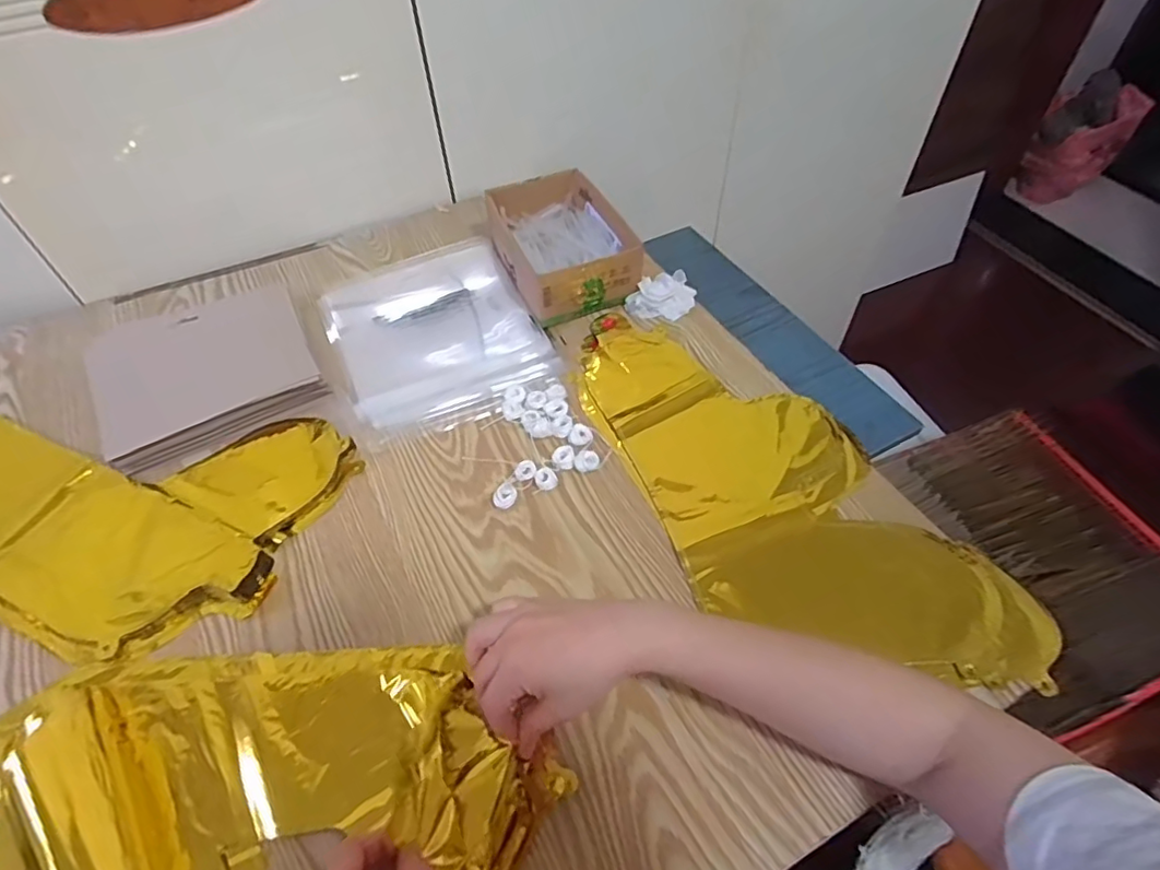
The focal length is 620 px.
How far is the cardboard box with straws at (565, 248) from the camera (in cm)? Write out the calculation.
Endpoints: (541, 176), (585, 315)
True span ≈ 16.5 cm
Apparent span = √((585 - 541)² + (315 - 176)²) = 146 px
Distance from the camera = focal length × true span / apparent span = 620 × 16.5 / 146 = 70.1 cm
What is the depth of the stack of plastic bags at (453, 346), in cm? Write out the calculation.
Endpoints: (353, 410), (547, 335)
True span ≈ 23.0 cm
Apparent span = √((547 - 353)² + (410 - 335)²) = 208 px
Distance from the camera = focal length × true span / apparent span = 620 × 23.0 / 208 = 68.6 cm
